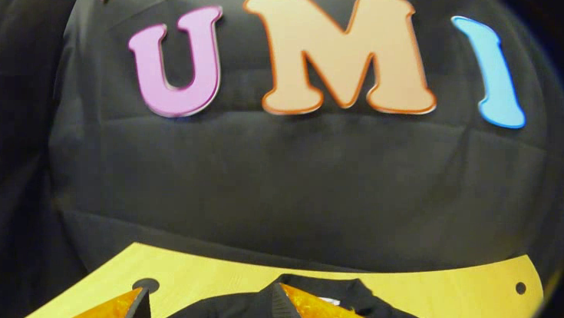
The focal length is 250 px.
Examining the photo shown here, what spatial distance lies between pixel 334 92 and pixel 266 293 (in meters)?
0.42

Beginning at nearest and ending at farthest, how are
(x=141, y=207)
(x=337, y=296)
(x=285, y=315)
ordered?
(x=285, y=315)
(x=337, y=296)
(x=141, y=207)

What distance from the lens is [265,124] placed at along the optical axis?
512 millimetres

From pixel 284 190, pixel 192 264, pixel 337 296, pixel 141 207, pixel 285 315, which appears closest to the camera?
pixel 285 315

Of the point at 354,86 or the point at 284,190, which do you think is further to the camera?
the point at 284,190

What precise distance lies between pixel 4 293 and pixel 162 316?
2.251ft

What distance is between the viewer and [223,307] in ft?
0.97

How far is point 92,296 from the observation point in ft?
0.86

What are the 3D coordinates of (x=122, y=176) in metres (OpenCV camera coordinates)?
(-0.435, 0.040, 0.598)

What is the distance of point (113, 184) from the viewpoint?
60.9cm

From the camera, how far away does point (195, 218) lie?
0.58m

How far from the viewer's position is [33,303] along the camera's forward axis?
39.0 cm

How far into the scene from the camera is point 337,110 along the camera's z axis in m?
0.48

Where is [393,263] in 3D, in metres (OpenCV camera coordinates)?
(0.267, 0.237, 0.483)

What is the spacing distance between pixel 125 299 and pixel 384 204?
48.5 cm

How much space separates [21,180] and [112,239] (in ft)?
1.33

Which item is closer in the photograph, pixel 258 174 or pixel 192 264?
pixel 192 264

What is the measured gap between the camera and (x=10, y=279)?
0.34 metres

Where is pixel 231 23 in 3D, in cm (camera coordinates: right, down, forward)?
(-8.1, -34.7, 48.6)

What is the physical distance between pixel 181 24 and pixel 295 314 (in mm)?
658

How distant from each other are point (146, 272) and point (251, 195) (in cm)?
28.5

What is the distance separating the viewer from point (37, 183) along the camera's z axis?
56.1 centimetres

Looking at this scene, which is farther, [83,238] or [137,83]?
[83,238]
